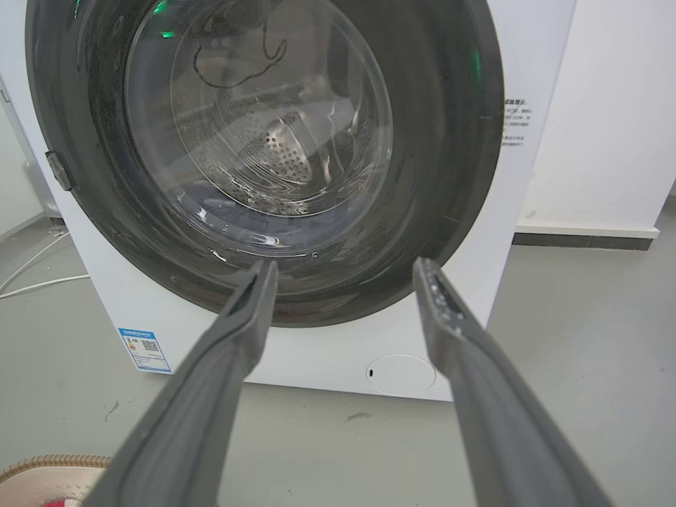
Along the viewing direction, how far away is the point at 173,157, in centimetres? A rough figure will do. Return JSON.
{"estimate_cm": 43}
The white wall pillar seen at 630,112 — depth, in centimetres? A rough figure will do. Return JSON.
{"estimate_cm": 81}
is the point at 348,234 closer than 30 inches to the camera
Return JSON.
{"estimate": true}
